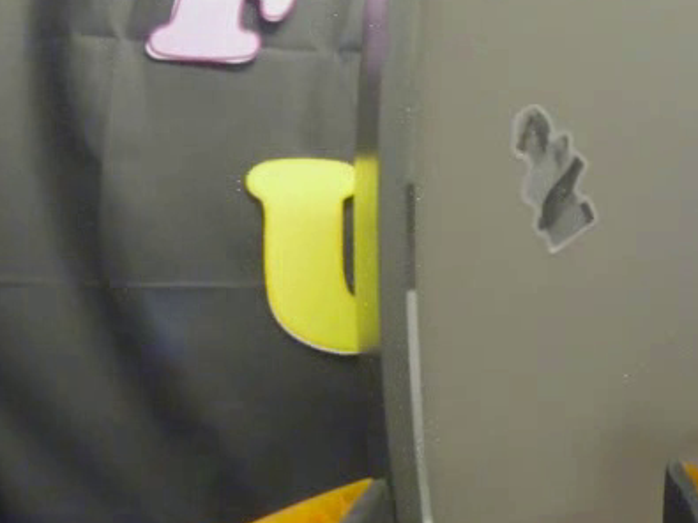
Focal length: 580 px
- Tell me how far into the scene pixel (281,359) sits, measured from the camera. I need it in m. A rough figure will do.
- approximately 0.88 metres
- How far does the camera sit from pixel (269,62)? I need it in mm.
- approximately 889 millimetres
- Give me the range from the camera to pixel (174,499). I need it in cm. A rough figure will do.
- approximately 82 centimetres
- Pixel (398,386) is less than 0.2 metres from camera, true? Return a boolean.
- false
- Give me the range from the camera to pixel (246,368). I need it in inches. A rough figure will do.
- approximately 34 inches
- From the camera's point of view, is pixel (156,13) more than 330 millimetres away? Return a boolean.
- true
